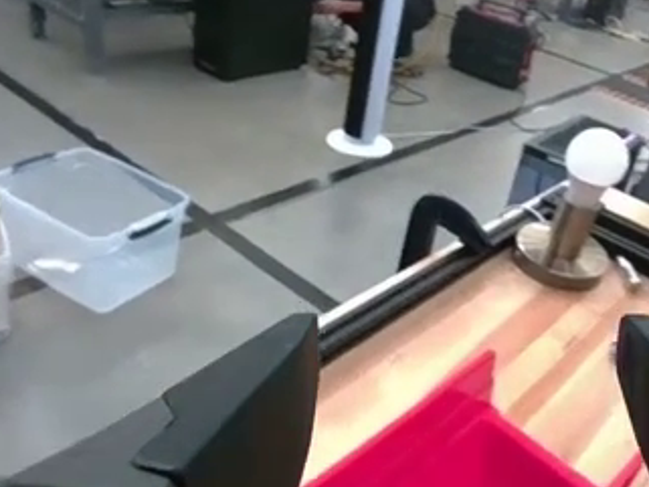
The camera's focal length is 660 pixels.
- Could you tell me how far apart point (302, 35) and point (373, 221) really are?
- 1.66 meters.
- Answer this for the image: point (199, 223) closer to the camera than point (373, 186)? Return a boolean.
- True
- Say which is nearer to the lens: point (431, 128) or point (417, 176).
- Point (417, 176).
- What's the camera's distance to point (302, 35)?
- 3.69 meters.
